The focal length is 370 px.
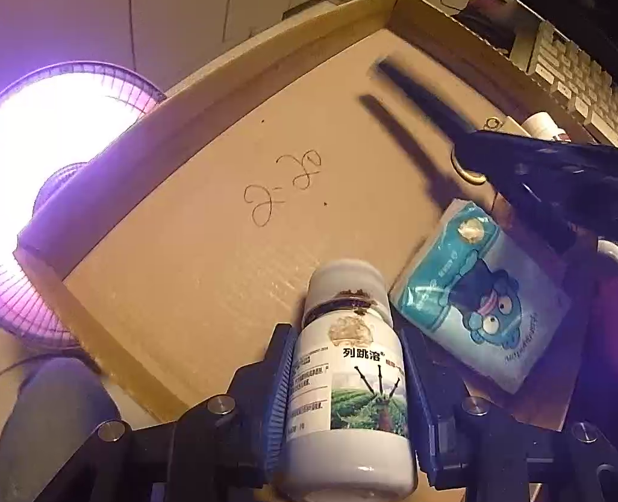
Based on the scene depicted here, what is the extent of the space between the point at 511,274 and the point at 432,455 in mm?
99

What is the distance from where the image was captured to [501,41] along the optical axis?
318 millimetres

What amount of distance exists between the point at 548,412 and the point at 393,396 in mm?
101

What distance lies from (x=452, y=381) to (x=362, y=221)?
0.101 m

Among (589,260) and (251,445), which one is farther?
(589,260)

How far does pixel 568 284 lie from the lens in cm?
16.6

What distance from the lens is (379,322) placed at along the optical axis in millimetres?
103

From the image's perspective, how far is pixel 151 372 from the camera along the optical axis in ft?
0.414

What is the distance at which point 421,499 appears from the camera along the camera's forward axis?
0.415ft

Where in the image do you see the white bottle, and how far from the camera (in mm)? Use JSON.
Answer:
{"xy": [350, 385], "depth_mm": 87}

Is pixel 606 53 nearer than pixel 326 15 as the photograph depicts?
No

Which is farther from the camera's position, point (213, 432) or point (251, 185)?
point (251, 185)

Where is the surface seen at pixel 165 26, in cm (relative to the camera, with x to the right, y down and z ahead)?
(-41.8, -62.2, 84.9)

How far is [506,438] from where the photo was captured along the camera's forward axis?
62 mm

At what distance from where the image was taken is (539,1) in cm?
28.3

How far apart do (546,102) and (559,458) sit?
0.264 m

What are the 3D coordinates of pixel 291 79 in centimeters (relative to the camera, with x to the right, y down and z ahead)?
(-1.2, -9.7, 19.6)

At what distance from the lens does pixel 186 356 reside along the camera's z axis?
0.433 feet
